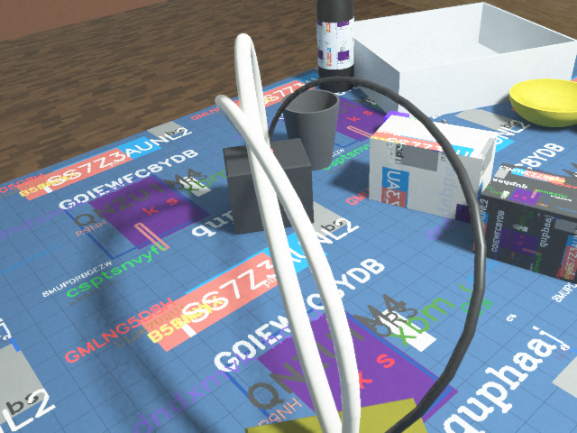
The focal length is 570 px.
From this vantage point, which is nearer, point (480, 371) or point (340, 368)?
point (340, 368)

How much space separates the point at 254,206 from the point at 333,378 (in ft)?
0.728

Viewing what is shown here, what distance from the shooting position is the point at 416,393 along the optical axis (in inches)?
17.50

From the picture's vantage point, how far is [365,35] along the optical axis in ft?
3.373

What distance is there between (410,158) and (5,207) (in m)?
0.501

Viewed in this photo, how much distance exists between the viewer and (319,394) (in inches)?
13.27

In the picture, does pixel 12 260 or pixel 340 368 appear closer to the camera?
pixel 340 368

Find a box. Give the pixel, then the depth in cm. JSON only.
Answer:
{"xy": [425, 168], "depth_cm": 61.5}

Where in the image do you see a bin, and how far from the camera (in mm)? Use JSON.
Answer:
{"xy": [453, 44], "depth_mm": 1088}

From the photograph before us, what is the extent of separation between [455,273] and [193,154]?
16.13 inches

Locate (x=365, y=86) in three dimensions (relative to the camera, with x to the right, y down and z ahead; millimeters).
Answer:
(59, -100, 438)

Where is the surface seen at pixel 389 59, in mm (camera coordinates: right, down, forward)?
(188, -290, 1054)

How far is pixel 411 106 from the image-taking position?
0.376m

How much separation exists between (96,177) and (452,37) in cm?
70.9

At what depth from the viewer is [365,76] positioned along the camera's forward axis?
92.3cm

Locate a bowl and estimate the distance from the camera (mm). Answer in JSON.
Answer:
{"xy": [545, 99], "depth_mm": 848}

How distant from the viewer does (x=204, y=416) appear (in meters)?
0.440

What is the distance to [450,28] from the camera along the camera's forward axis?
106.7 cm

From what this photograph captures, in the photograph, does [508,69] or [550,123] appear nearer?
[550,123]

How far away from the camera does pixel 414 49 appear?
1070 millimetres

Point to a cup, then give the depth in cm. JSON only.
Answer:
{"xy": [314, 124], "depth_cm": 69.4}
